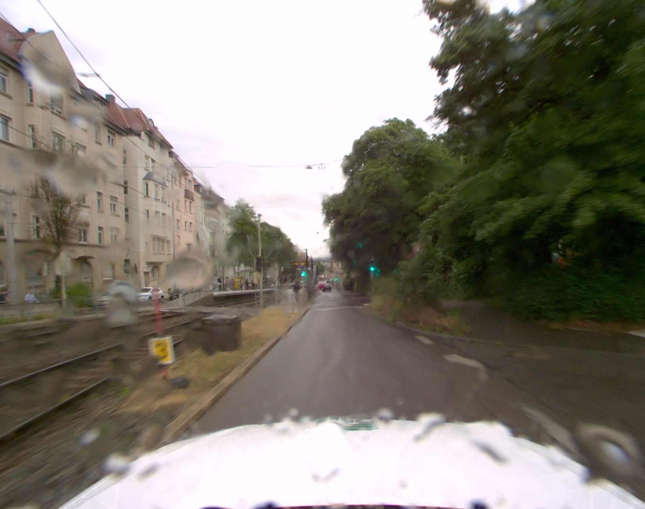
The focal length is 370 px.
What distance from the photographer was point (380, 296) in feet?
72.7

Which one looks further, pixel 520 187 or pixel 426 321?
pixel 426 321

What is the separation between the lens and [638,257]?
26.2 feet

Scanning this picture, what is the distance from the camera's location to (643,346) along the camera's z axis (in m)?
6.62

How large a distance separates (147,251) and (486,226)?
44.9m

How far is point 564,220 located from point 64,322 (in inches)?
787

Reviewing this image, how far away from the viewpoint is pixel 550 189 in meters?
7.70

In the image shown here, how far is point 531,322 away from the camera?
965 cm

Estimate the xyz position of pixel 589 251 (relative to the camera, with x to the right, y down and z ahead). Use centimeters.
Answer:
(678, -7, 912)

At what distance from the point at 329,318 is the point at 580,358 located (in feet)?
37.1

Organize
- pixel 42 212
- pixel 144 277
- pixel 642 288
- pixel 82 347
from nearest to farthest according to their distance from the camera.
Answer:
pixel 642 288
pixel 82 347
pixel 42 212
pixel 144 277

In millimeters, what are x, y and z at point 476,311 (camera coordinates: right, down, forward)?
(5243, 1932, 12289)

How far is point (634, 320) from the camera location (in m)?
7.74

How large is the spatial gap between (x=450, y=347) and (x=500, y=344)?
1064mm

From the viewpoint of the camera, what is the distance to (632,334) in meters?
7.45

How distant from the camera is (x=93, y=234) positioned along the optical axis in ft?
114

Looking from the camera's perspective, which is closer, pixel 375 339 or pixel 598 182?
pixel 598 182

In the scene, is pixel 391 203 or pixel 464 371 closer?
pixel 464 371

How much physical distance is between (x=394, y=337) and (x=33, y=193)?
26.2 meters

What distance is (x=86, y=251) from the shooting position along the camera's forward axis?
111 feet

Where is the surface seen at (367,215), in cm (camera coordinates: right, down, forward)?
(341, -282, 2793)

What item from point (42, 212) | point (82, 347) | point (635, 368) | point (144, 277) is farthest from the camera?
point (144, 277)

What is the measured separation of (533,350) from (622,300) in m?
2.49
